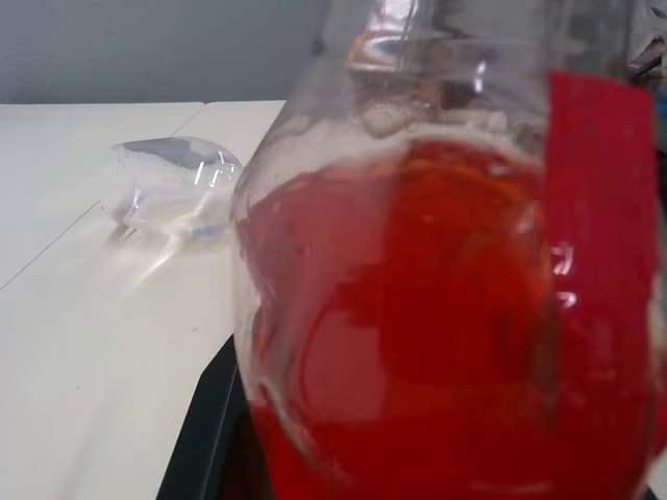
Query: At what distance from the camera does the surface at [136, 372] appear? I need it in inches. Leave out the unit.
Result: 7.9
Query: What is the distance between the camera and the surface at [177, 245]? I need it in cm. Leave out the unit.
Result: 28.5
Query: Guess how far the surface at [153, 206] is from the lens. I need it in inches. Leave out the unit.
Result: 11.2
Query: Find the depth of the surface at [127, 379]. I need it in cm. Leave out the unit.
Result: 19.8
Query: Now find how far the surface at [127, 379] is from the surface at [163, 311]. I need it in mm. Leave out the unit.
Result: 46
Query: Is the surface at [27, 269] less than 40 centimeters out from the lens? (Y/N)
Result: Y
